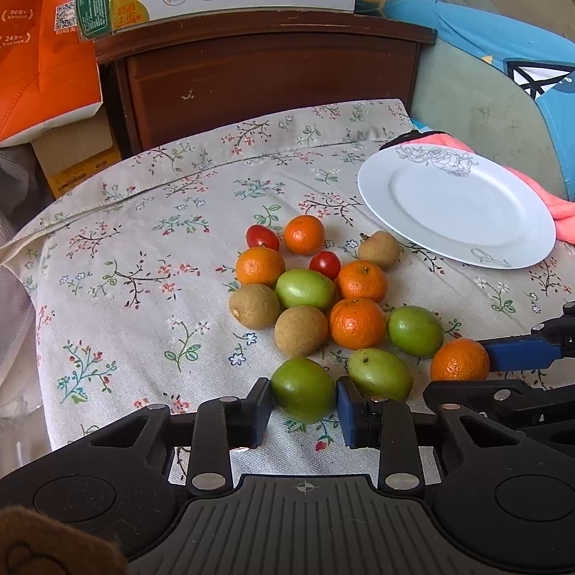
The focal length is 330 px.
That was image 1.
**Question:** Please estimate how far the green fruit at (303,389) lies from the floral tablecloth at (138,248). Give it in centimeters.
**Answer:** Approx. 18.8 cm.

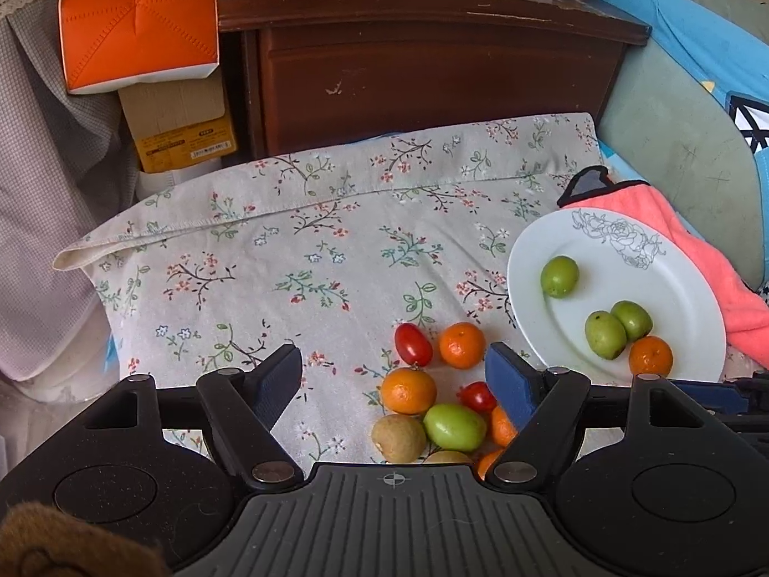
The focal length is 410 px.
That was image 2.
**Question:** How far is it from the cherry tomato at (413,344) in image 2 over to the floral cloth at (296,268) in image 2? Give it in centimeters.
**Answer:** Approx. 10.9 cm.

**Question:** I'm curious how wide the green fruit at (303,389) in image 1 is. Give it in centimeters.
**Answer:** Approx. 3.1 cm.

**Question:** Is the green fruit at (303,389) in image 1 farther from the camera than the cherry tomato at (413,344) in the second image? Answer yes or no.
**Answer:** No.

